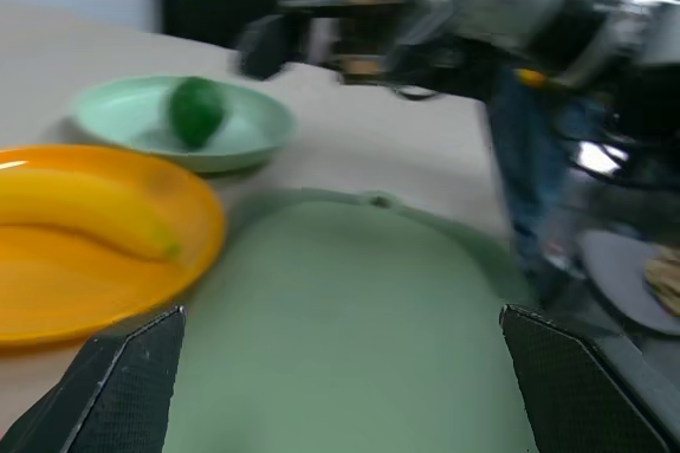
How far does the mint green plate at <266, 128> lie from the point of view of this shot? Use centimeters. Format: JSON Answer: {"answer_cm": 45.6}
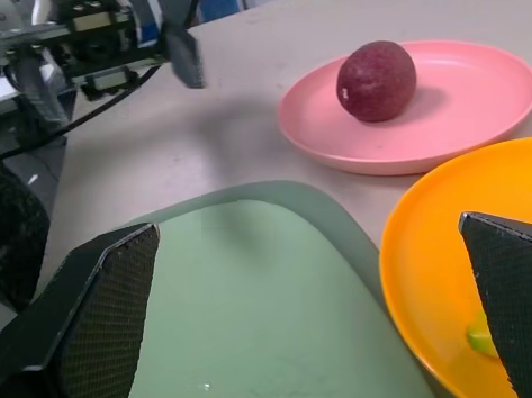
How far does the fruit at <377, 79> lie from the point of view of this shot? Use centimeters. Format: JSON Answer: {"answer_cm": 32.9}
